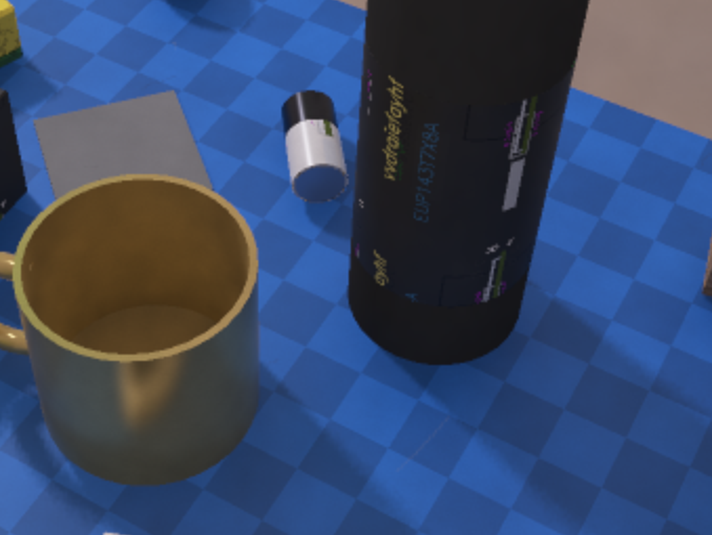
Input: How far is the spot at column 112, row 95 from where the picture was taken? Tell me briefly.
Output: Roughly 26.2 inches.
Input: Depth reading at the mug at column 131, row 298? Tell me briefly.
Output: Roughly 22.5 inches.
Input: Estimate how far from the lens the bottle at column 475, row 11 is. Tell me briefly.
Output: 16.7 inches or so.
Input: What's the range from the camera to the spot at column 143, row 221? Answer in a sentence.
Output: It's roughly 21.0 inches from the lens.
